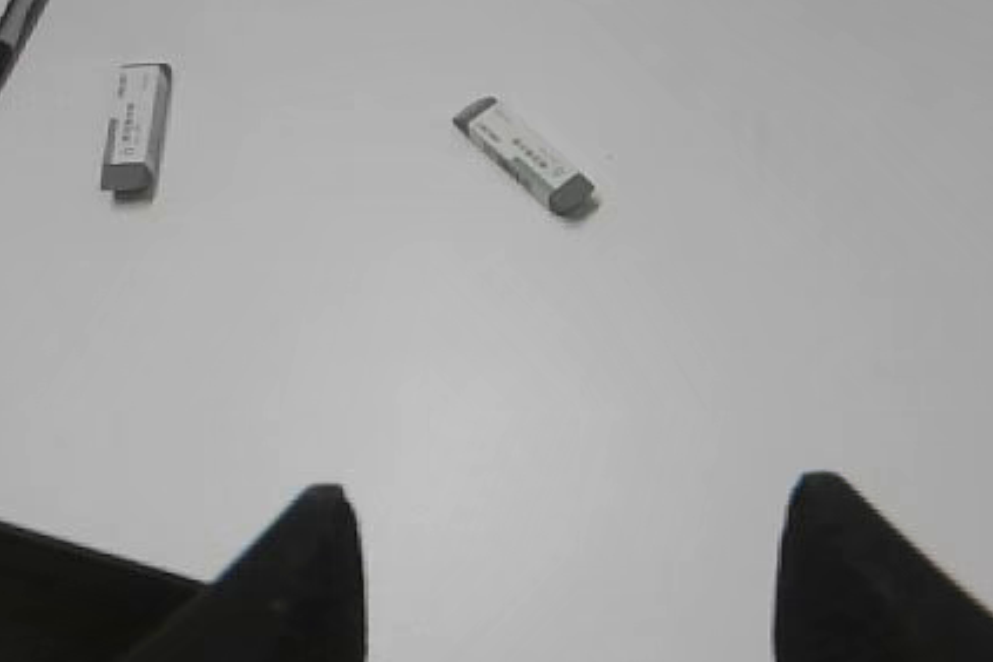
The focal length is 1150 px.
The eraser at (144, 90): how far in front of the fingers, along the direction the hand points?

~331 mm

left or right for the eraser at (144, 90)

Left

